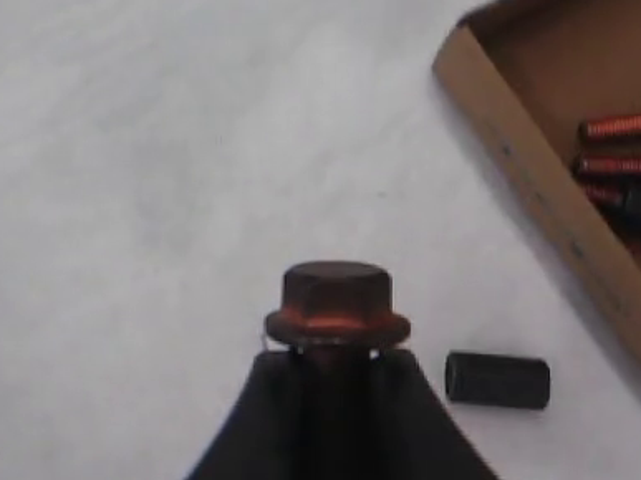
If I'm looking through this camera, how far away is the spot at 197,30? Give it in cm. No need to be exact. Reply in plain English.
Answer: From the lens, the spot at 197,30 is about 31 cm away.
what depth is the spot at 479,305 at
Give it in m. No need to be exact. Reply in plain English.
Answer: Relative to the camera, the spot at 479,305 sits at a depth of 0.31 m.
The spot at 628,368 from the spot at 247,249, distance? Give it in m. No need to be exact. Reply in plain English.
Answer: The Euclidean distance from the spot at 628,368 to the spot at 247,249 measures 0.15 m.
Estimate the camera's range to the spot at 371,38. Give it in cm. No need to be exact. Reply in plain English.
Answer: Along the camera's viewing axis, the spot at 371,38 is 31 cm out.
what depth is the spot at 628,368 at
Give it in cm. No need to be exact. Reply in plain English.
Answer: The spot at 628,368 has a depth from the camera of 31 cm.
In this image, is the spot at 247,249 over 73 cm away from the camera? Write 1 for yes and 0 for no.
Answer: 0
